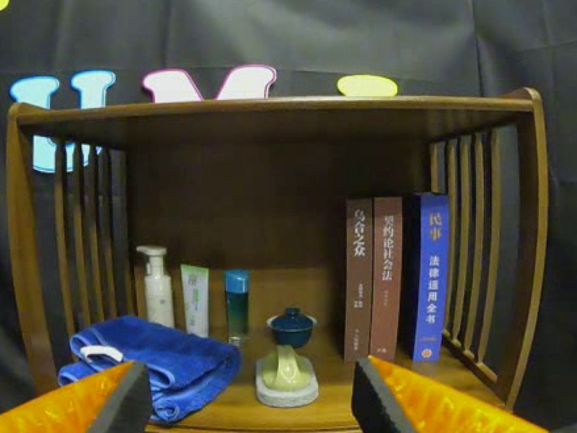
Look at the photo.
(1) When you look at this picture and think about how far things are from the camera, which would you say is nearer, the blue towel at pixel <157, 363> or the point at <461, 311>?
Solution: blue towel at pixel <157, 363>
(2) Which is closest to the camera between the countertop at pixel <323, 412> and the small lidded cup at pixel <293, 328>?
Solution: countertop
(3) Need to know the nearer one: the point at <213, 408> or the point at <380, 45>.
Solution: point at <213, 408>
(4) In the actual world, the blue towel at pixel <157, 363> is how far from the small lidded cup at pixel <293, 328>? [cm] Number only.
Solution: 23.1
(5) Report the depth value at the point at <276, 217>. [cm] Number only.
Solution: 73.4
(6) Find the depth of the point at <355, 70>. [cm] Number only.
Solution: 107.3
(7) Does the point at <239, 19> lie beyond 200 centimetres of the camera? Write 1 for yes and 0 for no.
Solution: 0
(8) The point at <193, 1> is how far from the camera? [cm] Number only.
Solution: 102.6
